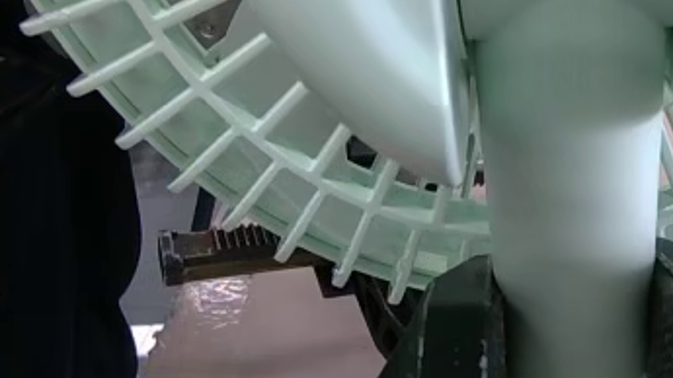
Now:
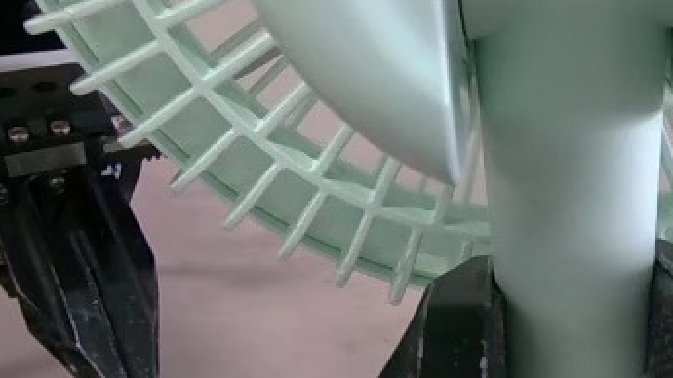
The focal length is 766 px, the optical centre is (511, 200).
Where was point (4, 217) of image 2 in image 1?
hidden
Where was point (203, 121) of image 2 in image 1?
moved
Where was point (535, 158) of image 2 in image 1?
moved
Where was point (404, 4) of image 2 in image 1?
moved
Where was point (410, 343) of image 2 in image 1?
on the gripper
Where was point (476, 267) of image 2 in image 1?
on the gripper
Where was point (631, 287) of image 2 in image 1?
moved
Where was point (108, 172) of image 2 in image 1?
hidden
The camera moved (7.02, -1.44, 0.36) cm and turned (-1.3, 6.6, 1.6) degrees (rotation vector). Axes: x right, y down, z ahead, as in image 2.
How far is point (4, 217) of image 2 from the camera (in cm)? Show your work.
Match in image 1: hidden, so can't triangulate
Depth by eye ≈ 19.0 cm
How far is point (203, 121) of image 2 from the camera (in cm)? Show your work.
Match in image 1: it moved, so can't triangulate
Depth by eye ≈ 9.6 cm
